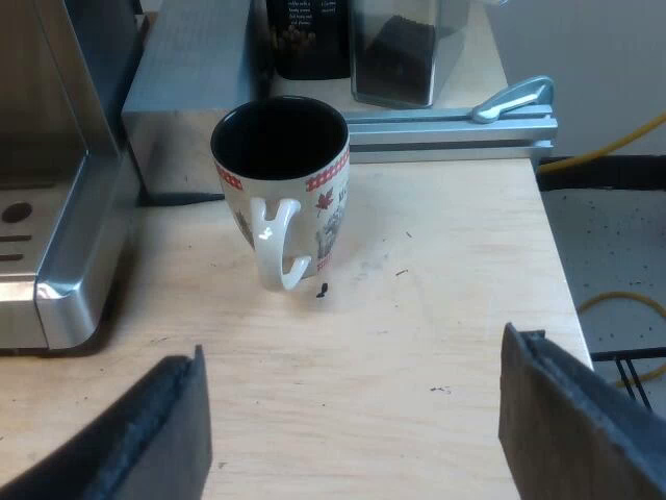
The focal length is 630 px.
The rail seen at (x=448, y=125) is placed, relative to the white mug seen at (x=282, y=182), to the right in this shot.
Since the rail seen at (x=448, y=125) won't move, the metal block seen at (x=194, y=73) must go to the right in the image to meet it.
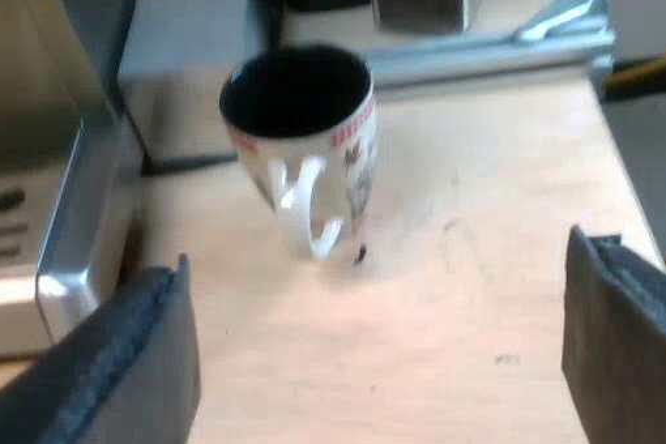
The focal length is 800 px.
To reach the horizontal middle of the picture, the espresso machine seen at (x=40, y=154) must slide right.
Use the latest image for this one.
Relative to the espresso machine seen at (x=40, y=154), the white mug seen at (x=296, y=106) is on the right in the image.
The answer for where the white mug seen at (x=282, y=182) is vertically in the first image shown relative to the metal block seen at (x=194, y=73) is down.
